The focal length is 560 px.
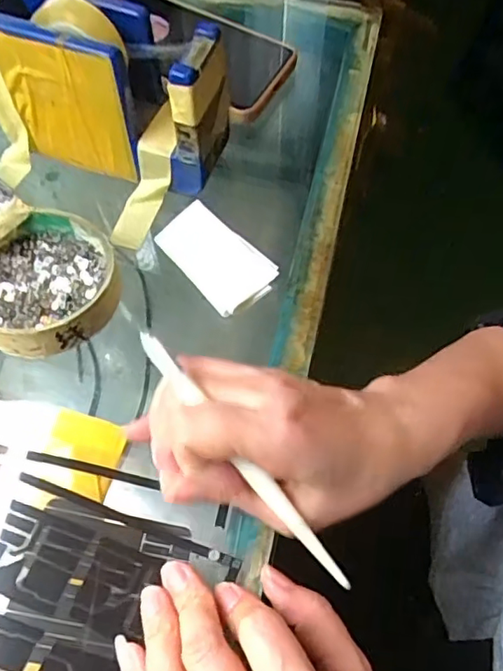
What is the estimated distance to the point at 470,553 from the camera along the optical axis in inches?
15.83

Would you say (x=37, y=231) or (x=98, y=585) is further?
(x=37, y=231)

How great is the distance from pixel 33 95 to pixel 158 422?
208 mm

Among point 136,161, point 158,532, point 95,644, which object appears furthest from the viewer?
point 136,161

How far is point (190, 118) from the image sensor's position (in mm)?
313

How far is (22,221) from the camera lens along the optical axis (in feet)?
1.083

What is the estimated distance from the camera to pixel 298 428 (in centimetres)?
22.1

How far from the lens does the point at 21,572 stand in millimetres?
235

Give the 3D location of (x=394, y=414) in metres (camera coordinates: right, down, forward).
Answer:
(0.068, 0.038, 0.260)

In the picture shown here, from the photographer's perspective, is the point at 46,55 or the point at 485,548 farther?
the point at 485,548

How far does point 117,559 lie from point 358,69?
37.9 cm

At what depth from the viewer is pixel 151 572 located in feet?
0.800

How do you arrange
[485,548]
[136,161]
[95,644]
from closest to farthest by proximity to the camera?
[95,644] < [136,161] < [485,548]

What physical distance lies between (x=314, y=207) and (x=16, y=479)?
236mm

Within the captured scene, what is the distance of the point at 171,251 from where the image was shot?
0.336 m

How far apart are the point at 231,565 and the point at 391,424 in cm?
9.8

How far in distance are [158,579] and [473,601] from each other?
0.255 meters

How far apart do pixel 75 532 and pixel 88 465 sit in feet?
0.105

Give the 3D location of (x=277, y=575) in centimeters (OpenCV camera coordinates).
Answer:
(1.1, 10.5, 23.2)

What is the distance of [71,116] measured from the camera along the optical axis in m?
0.343

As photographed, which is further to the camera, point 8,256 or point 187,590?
point 8,256

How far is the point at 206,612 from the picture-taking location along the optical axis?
8.53 inches

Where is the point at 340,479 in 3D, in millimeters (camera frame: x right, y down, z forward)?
(38, 62, 233)
